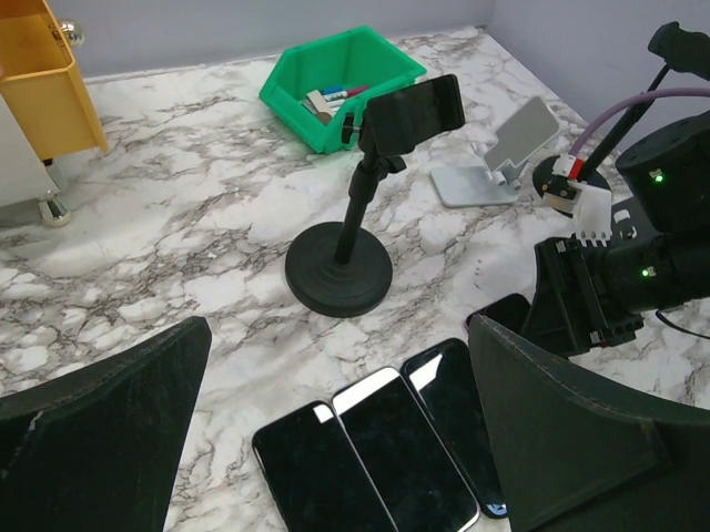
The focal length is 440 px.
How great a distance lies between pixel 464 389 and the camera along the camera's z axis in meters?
0.404

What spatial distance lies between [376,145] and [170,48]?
465mm

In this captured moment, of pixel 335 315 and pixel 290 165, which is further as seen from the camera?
pixel 290 165

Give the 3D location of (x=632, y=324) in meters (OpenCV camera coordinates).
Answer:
(0.236, 0.045, 0.371)

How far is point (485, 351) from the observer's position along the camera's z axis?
0.131 meters

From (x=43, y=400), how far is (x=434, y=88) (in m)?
0.278

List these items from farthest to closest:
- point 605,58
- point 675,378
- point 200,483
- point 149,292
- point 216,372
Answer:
point 605,58, point 675,378, point 149,292, point 216,372, point 200,483

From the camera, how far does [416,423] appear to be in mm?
379

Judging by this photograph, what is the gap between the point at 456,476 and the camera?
0.362 m

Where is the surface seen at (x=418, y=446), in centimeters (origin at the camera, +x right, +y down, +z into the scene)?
(5.1, 14.9, 36.9)

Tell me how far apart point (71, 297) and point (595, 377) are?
431mm

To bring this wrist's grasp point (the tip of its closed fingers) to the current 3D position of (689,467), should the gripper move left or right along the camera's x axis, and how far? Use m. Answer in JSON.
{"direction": "right", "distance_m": 0.047}

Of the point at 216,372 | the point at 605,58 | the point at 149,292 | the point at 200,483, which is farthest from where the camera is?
the point at 605,58

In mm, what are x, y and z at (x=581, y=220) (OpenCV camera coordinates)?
(194, -45, 376)

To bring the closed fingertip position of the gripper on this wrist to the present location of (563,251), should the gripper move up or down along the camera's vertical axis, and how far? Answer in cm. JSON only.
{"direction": "up", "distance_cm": 3.6}

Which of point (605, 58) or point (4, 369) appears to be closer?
point (4, 369)

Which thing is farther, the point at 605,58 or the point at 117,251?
the point at 605,58

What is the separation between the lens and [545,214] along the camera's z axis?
1.884 feet

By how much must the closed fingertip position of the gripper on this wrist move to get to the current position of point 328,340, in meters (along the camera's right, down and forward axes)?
(-0.022, 0.047, 0.267)

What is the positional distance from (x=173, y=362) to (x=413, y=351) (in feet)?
1.079

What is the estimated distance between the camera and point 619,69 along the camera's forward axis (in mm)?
680

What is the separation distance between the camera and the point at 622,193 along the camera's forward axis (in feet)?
2.074

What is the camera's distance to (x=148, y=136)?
0.514 metres

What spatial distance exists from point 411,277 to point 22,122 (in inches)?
14.20

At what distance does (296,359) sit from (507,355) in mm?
310

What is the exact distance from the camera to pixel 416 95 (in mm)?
277

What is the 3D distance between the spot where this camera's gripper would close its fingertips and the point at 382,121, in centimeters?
16.1
